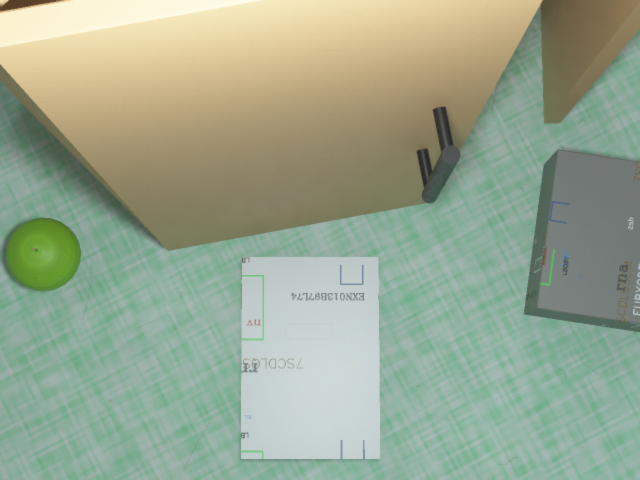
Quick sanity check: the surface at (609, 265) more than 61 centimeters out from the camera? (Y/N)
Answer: Y
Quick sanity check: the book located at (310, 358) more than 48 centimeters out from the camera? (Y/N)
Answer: Y
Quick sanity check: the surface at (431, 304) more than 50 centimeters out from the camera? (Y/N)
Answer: Y
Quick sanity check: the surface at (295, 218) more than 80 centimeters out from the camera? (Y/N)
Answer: Y
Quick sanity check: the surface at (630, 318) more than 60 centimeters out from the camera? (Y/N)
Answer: Y
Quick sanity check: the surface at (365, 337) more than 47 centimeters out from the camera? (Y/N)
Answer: Y
